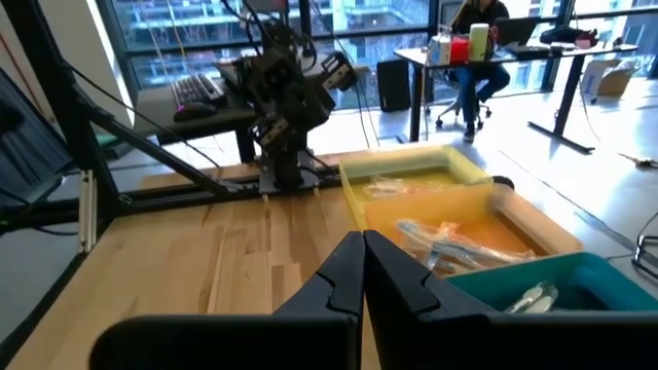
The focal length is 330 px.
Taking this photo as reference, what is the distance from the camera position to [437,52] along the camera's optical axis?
215.5cm

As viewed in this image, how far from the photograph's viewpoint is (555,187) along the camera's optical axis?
7.324ft

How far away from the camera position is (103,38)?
9.245 ft

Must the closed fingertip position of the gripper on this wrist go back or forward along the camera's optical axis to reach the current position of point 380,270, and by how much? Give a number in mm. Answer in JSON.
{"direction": "back", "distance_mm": 31}

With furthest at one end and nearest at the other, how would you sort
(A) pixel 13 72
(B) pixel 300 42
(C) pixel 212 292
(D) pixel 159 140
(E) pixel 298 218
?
(A) pixel 13 72
(D) pixel 159 140
(E) pixel 298 218
(B) pixel 300 42
(C) pixel 212 292

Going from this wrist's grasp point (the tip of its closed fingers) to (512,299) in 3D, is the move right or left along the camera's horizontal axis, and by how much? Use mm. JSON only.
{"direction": "right", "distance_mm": 215}

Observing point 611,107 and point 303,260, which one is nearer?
point 303,260

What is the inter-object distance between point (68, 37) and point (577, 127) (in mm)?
4463

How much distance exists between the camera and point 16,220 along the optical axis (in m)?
0.654

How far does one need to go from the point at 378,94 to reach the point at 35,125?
9.503ft

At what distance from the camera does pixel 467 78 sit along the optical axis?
9.760ft

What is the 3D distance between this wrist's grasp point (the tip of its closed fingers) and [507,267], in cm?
36.1

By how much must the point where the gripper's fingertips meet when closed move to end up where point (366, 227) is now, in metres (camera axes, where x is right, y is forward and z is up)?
(0.041, 0.442, -0.052)

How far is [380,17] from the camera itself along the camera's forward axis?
3.304 metres

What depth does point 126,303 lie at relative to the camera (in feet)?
1.538

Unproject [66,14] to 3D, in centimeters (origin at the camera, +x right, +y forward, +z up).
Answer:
(-213.3, 261.4, 134.5)

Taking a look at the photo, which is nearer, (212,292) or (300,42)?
(212,292)

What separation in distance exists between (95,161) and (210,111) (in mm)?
432

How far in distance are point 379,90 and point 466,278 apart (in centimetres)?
312.1

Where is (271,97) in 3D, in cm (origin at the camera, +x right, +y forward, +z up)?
(-9.3, 48.9, 12.9)

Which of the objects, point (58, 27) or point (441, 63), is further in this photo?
point (58, 27)

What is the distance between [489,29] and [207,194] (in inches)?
88.64

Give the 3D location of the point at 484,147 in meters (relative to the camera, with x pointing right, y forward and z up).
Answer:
(1.283, 2.856, 0.320)

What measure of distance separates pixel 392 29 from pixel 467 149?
1.481 m

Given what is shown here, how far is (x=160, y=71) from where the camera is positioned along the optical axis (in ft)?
10.498

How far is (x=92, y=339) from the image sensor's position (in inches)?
16.50

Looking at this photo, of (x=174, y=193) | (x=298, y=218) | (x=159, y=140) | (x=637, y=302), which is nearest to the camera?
(x=637, y=302)
